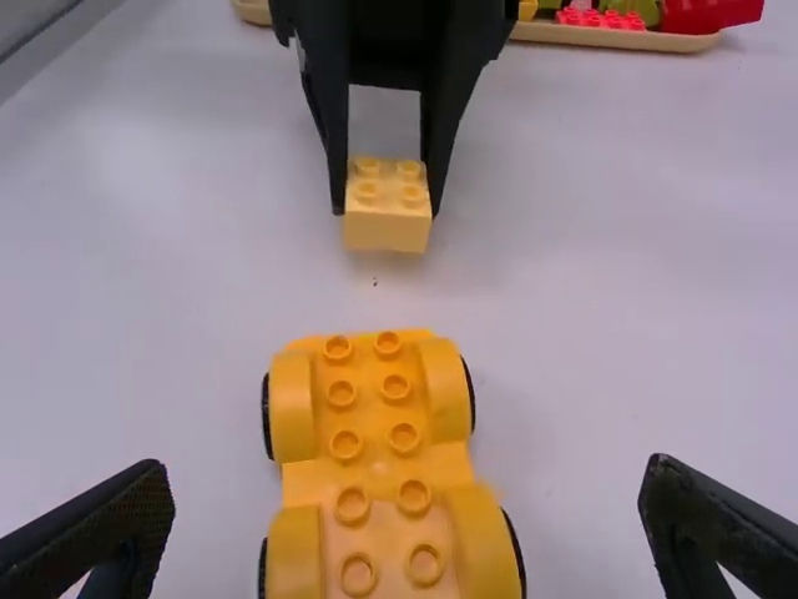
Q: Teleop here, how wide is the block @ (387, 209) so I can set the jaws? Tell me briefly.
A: Looks like 3.1 centimetres.
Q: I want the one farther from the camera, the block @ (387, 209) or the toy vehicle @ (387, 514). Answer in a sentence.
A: I'd go with the block.
